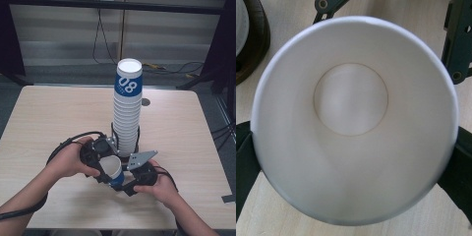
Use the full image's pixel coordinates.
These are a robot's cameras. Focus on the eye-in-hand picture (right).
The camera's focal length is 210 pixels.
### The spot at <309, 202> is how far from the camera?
3.2 in.

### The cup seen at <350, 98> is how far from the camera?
4.9 in.

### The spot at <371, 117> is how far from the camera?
5.0 in.

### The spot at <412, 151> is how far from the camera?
3.6 in.

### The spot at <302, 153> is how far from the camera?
3.7 in.

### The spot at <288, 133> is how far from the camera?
3.6 in.

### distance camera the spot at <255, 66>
6.4 in.

